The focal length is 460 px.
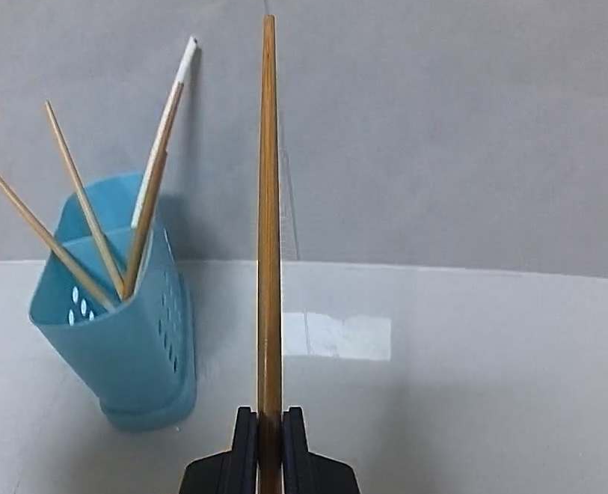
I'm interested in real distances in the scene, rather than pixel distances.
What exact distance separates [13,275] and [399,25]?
1.614 feet

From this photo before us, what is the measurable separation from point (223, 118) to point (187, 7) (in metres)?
0.096

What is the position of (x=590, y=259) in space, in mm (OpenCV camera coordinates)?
(283, 3, 392)

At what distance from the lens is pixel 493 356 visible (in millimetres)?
352

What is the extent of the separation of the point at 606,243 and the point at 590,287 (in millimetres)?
49

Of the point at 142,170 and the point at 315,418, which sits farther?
the point at 142,170

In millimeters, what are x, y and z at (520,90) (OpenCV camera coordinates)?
(161, -121, 304)

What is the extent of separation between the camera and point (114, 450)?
1.013 feet

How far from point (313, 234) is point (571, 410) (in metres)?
0.274

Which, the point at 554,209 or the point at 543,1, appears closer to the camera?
the point at 543,1

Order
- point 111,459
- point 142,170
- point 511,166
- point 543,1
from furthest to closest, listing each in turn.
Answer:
point 142,170
point 511,166
point 111,459
point 543,1

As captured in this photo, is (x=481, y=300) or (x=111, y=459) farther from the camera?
(x=481, y=300)

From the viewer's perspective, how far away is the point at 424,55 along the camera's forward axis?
300mm

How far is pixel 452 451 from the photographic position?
294 millimetres

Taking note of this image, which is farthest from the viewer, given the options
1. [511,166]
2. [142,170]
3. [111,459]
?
[142,170]

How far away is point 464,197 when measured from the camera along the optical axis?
37.4 cm

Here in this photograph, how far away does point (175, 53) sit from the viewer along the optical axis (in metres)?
0.319

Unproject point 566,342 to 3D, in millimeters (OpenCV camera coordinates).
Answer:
(235, 76, 356)

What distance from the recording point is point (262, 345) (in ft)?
0.412

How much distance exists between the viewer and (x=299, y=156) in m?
0.371

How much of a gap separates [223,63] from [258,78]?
28mm

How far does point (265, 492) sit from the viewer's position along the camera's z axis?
4.34 inches

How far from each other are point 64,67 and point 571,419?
1.639ft
